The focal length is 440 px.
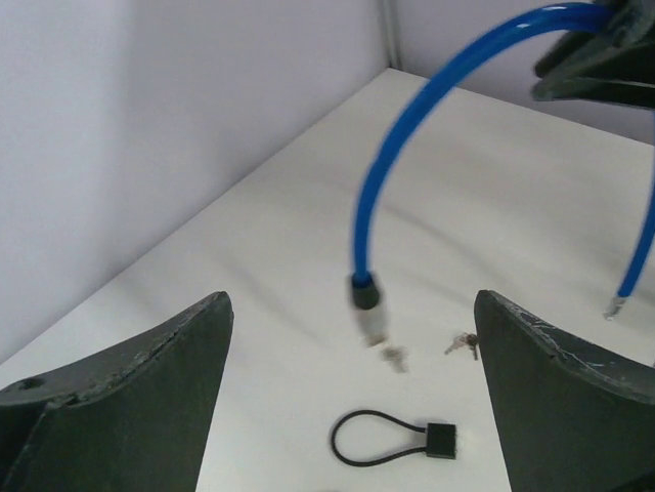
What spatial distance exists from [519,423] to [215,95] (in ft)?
2.45

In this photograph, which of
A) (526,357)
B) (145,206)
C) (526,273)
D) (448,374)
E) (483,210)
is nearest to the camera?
(526,357)

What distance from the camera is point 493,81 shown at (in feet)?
2.80

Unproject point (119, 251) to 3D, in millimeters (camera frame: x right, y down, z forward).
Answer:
(-342, 9, 753)

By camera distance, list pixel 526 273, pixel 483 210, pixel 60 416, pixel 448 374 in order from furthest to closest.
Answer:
pixel 483 210 → pixel 526 273 → pixel 448 374 → pixel 60 416

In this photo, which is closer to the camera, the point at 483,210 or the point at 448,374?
the point at 448,374

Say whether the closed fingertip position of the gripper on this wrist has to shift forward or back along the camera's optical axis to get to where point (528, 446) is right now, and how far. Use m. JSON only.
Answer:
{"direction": "back", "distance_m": 0.049}

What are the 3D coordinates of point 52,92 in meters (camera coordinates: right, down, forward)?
(-0.354, -0.198, 0.594)

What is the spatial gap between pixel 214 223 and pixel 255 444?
39.5 centimetres

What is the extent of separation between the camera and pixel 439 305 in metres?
0.58

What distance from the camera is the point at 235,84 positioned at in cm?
76.7

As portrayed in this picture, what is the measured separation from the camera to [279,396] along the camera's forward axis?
553 millimetres

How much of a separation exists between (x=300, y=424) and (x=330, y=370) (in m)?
0.07

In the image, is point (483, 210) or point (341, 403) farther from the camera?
point (483, 210)

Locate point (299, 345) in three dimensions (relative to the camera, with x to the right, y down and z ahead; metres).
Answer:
(-0.036, 0.133, 0.592)

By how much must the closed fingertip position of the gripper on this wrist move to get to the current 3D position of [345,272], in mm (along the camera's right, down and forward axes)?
(19, 21, 503)

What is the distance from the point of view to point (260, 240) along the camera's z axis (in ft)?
2.41

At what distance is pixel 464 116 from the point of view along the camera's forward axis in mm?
822

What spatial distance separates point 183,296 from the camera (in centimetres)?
69.6

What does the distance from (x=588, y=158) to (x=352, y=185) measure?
39.1 centimetres

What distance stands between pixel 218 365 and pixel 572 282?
54.6 centimetres

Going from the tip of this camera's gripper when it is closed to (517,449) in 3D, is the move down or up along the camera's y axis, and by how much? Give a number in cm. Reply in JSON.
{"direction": "down", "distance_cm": 3.4}

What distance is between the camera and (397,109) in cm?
88.1

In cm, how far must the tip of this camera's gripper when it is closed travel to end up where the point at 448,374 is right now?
41.4

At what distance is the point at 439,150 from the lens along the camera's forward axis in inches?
30.52

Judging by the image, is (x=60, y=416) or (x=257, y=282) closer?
(x=60, y=416)

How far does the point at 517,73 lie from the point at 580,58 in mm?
667
